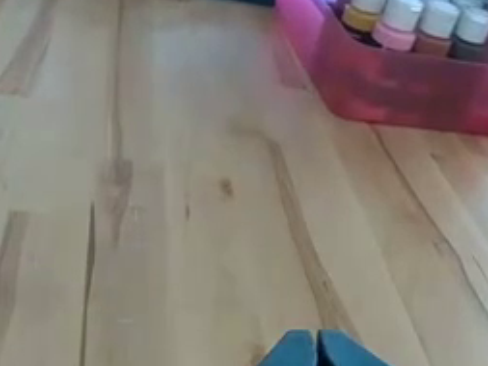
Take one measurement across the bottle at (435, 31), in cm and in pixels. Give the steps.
True size ≈ 4.2 cm
Edges: (430, 54), (444, 0)
Apparent size = sqrt((444 - 430)^2 + (54 - 0)^2) = 56 px
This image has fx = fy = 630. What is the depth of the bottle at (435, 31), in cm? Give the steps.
Distance = focal length * true size / apparent size = 630 * 4.2 / 56 = 47.2 cm
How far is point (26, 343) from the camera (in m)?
0.279
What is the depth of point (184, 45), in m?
0.572
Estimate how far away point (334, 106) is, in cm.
53.3
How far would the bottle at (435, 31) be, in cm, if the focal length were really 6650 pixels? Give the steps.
Distance = focal length * true size / apparent size = 6650 * 4.2 / 56 = 498.8 cm
